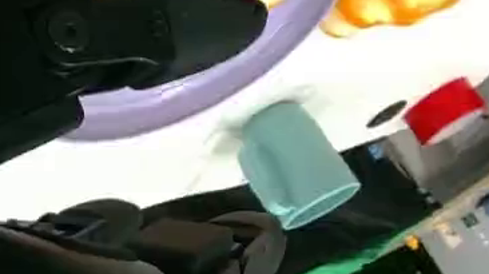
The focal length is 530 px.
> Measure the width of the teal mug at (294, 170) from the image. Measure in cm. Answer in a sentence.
The real width of the teal mug at (294, 170) is roughly 8.0 cm.
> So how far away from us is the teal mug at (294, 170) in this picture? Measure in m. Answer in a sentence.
The teal mug at (294, 170) is at a depth of 0.448 m.
